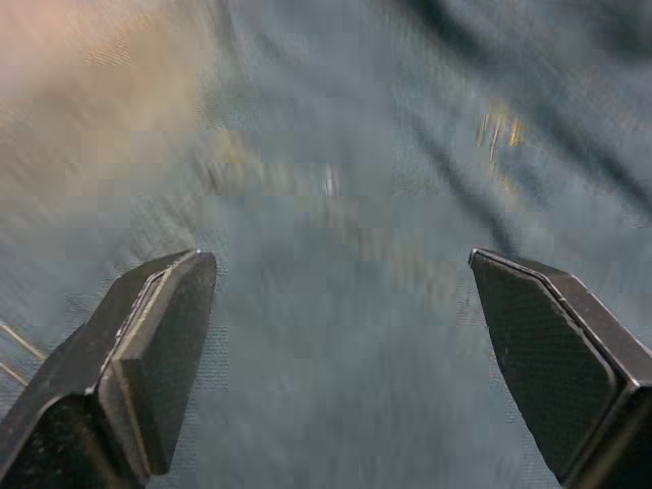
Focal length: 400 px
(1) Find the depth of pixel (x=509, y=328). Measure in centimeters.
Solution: The depth is 8.4 cm.
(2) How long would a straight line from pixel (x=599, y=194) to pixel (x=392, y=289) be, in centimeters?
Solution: Just about 12.0 cm.
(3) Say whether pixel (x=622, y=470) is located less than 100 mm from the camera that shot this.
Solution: yes
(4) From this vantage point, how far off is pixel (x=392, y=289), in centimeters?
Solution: Somewhere near 15.4 cm.
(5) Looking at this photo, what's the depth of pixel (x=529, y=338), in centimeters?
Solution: 7.6 cm or so.
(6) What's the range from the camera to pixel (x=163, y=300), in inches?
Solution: Estimated at 2.7 in.
